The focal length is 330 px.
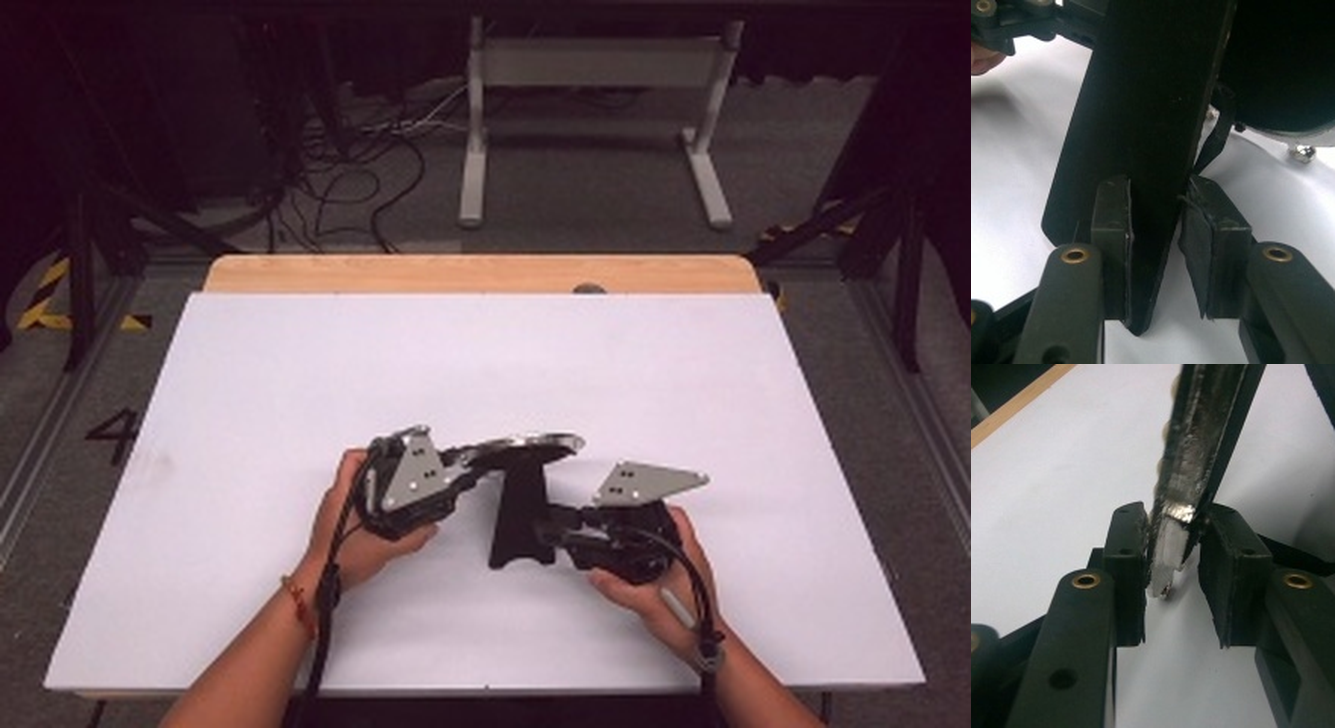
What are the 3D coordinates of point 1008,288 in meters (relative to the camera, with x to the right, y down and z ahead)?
(-0.065, 0.048, 0.142)

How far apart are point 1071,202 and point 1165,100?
2.26 inches

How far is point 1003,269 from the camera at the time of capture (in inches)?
5.85

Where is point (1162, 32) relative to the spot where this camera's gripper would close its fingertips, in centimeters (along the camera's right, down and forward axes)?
(0.4, -5.8, 0.2)

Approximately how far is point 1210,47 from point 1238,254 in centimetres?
6.7

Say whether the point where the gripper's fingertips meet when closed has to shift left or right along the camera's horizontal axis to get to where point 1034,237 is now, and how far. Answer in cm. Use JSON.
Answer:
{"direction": "left", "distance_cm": 5.8}

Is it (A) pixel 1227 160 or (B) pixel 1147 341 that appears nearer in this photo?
(B) pixel 1147 341

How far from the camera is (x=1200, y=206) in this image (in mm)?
80

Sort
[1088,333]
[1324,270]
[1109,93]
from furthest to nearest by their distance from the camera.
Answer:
[1324,270]
[1109,93]
[1088,333]

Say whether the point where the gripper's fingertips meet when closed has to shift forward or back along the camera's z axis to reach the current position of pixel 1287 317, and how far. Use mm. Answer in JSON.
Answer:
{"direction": "back", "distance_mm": 60}

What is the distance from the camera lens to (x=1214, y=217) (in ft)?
0.24

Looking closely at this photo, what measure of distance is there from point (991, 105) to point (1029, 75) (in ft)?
0.13

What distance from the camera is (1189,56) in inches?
4.30

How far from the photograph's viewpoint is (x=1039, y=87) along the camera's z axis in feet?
0.78

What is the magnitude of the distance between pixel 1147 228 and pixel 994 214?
0.11 m

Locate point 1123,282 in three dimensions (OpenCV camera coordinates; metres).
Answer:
(-0.007, 0.022, 0.073)

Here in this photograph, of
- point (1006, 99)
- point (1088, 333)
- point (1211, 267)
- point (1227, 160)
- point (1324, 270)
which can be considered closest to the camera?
point (1088, 333)

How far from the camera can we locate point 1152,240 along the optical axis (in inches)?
3.78

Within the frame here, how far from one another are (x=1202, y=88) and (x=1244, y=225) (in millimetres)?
53

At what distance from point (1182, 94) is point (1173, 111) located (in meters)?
0.02

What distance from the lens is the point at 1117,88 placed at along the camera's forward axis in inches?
4.30

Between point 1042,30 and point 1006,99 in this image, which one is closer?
point 1042,30

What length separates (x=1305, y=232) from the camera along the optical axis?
149 millimetres

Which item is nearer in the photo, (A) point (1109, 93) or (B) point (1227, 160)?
(A) point (1109, 93)

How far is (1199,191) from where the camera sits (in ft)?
0.28

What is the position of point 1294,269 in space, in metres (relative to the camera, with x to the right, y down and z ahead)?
(0.026, 0.016, 0.064)

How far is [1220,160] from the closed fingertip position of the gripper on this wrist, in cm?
7.8
